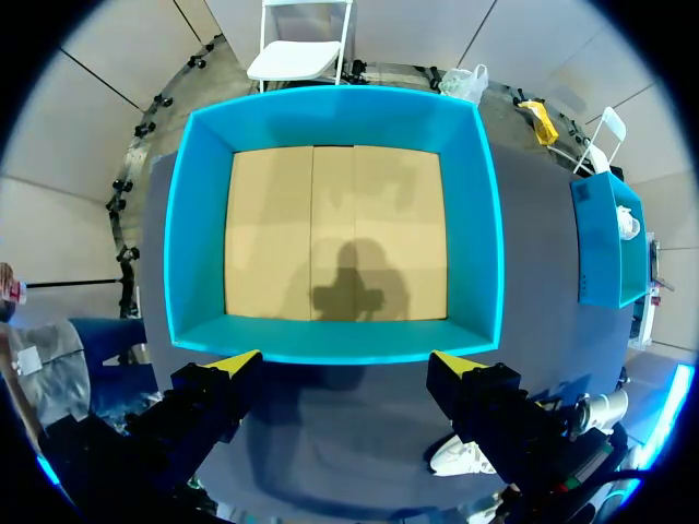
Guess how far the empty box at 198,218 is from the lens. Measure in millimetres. approximately 261 millimetres
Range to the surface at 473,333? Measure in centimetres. approximately 25.2 centimetres
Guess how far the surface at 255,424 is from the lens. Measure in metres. approximately 0.342 metres
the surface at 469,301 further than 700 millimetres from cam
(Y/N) N
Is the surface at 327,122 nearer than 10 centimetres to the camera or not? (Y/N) N
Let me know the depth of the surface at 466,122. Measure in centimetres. approximately 22.8 centimetres
